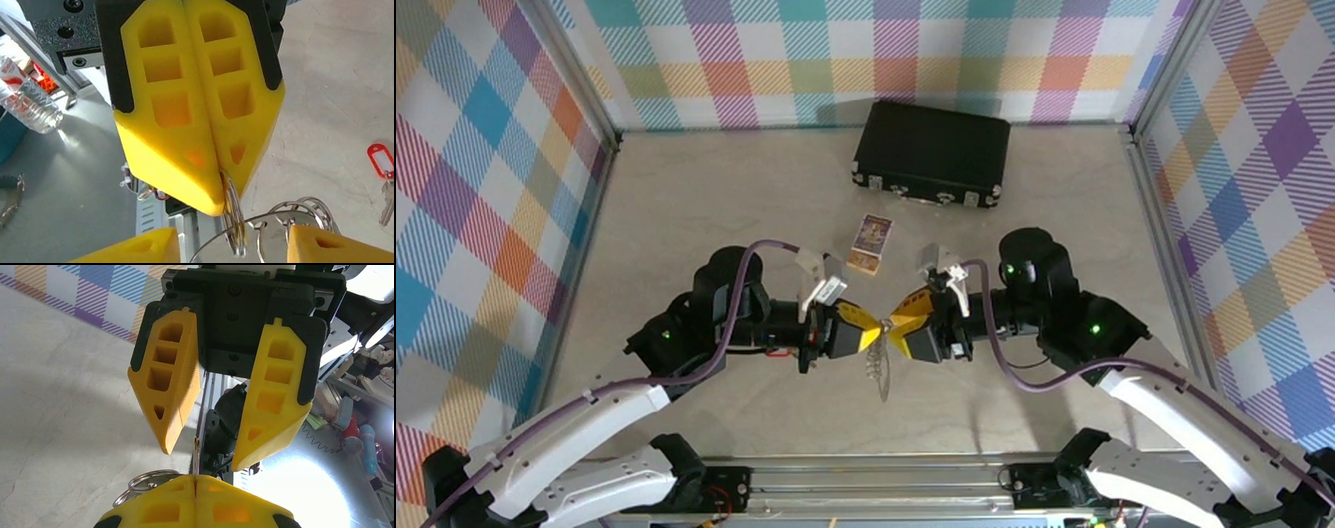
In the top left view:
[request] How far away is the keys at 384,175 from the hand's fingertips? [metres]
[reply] 0.349 m
